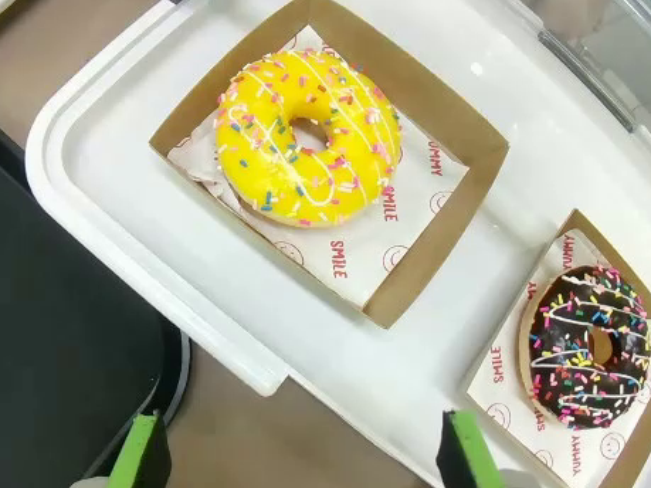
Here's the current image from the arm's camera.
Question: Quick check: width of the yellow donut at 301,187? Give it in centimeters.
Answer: 8.9 centimeters

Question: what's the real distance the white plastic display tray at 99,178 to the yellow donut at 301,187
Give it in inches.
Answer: 4.0 inches

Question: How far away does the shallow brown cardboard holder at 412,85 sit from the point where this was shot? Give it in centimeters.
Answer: 26.4 centimeters

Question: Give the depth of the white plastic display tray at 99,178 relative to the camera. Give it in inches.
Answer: 9.6 inches

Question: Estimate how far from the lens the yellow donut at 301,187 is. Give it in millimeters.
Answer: 231 millimeters

